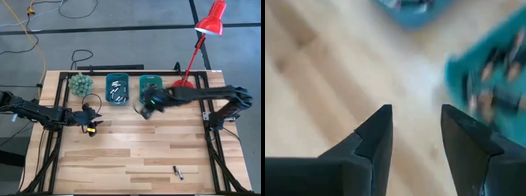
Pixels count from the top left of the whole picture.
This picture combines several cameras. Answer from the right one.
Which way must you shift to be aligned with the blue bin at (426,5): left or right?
Right
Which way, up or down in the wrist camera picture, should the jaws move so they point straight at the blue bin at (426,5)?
Up
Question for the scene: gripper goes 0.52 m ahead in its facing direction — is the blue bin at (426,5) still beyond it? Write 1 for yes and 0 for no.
0
